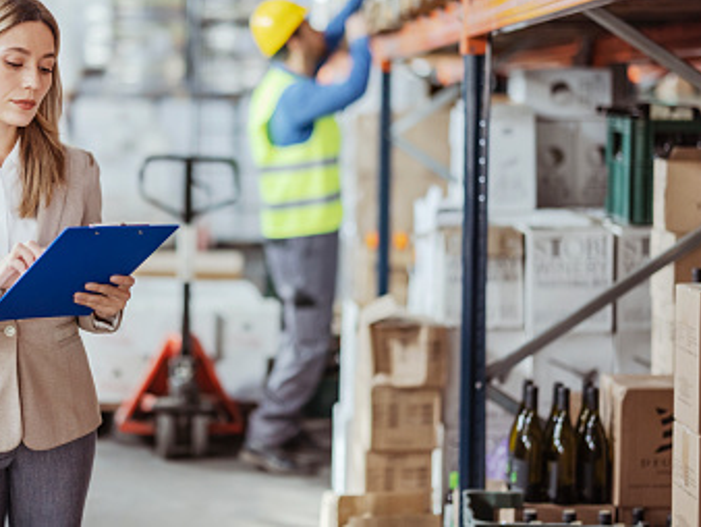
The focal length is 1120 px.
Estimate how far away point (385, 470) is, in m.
3.887
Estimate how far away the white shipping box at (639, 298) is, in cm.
375.2
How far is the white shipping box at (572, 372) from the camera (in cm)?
379.9
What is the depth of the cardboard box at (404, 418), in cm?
385.0
